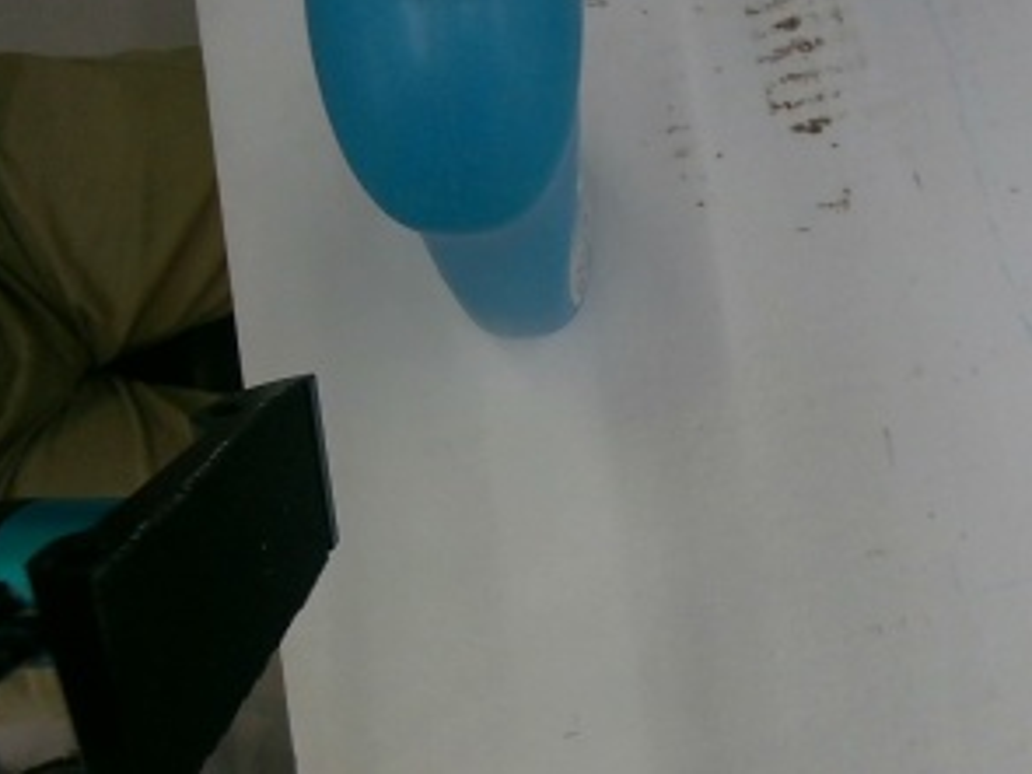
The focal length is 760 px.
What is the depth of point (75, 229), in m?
0.424
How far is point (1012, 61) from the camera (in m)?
0.311
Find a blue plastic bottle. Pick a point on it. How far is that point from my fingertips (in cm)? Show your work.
Where the fingertips would meet: pixel (664, 397), depth ≈ 11.2 cm
Blue plastic bottle: pixel (442, 12), depth ≈ 12.9 cm
Forward = object depth - fingertip depth = 12.9 - 11.2 = 1.7 cm
Right of the fingertips ≈ -3.6 cm
Down from the fingertips ≈ -6.4 cm
Distance = sqrt(forward^2 + right^2 + down^2) = sqrt(1.7^2 + (-3.6)^2 + (-6.4)^2) = 7.5 cm
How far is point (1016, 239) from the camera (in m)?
0.300
